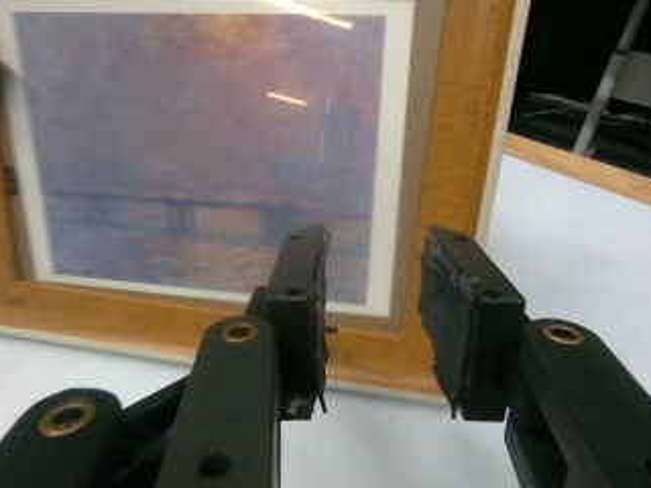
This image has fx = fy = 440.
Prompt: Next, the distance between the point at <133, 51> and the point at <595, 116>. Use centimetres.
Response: 163.4 centimetres.

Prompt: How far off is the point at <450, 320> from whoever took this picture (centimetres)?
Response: 8.7 centimetres.

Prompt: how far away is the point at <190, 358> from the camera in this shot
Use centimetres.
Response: 21.6 centimetres.

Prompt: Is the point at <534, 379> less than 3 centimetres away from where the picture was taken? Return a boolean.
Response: False

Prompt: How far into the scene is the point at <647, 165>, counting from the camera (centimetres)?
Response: 152.9 centimetres.

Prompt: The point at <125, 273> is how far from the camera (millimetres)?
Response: 228 millimetres.

